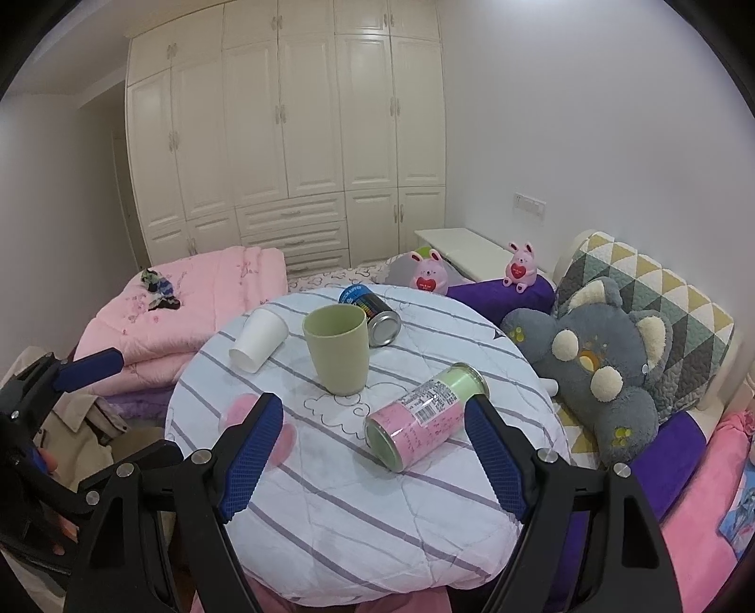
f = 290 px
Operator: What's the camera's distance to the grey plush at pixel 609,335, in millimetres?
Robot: ~589mm
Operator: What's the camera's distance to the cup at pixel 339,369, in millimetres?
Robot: ~348mm
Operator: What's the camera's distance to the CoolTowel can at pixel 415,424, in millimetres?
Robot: ~262mm
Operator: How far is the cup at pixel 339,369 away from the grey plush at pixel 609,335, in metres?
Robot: ~0.716m
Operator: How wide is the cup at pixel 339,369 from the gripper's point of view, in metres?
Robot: ~0.071m
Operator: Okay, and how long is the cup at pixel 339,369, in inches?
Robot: ~4.7in
